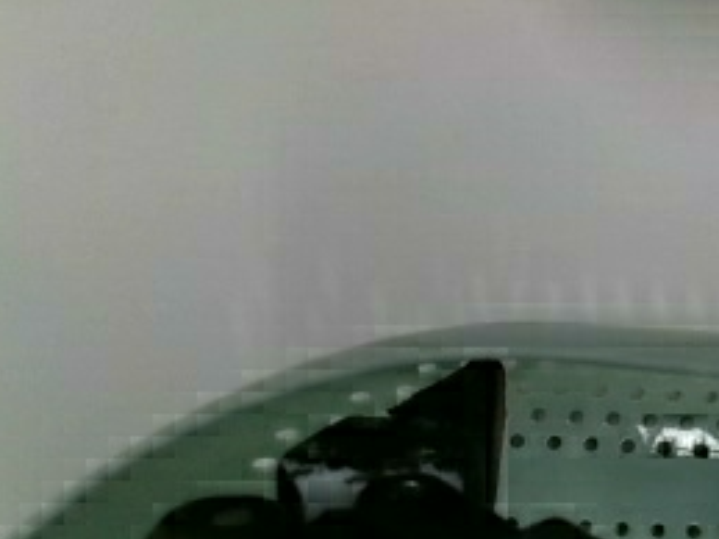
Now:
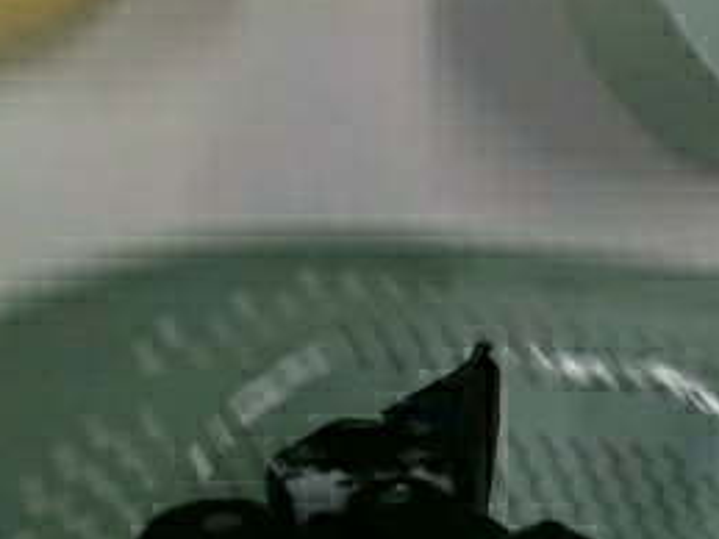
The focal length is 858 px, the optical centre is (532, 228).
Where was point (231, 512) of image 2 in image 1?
on the gripper
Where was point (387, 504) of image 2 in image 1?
on the gripper
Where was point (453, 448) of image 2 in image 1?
on the gripper
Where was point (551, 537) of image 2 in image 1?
on the gripper
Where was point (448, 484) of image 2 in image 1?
on the gripper
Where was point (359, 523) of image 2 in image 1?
on the gripper
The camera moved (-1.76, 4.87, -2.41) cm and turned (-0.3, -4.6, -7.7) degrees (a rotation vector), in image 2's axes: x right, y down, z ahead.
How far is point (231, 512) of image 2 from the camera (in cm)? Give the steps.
Same point in image 1: it moves with the camera, so can't triangulate
Depth ≈ 9.7 cm
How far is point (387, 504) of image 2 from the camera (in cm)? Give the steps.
Same point in image 1: it moves with the camera, so can't triangulate
Depth ≈ 10.1 cm
